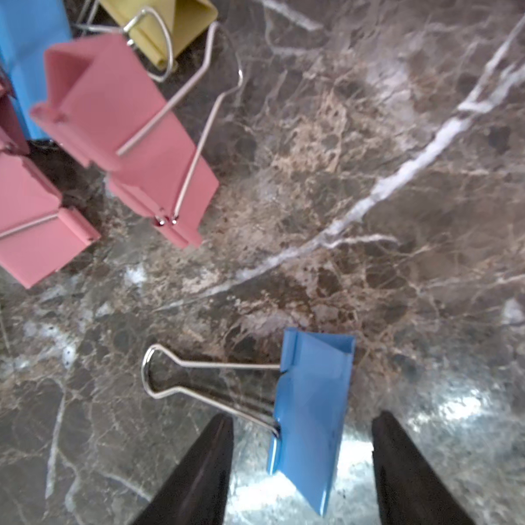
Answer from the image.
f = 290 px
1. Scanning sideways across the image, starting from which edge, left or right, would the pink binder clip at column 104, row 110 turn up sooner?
left
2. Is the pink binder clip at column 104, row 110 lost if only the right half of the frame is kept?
yes
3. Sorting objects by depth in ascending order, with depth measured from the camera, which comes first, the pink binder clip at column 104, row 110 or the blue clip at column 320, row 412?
the pink binder clip
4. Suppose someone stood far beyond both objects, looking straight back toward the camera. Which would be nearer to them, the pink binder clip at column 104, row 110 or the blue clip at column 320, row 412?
the blue clip
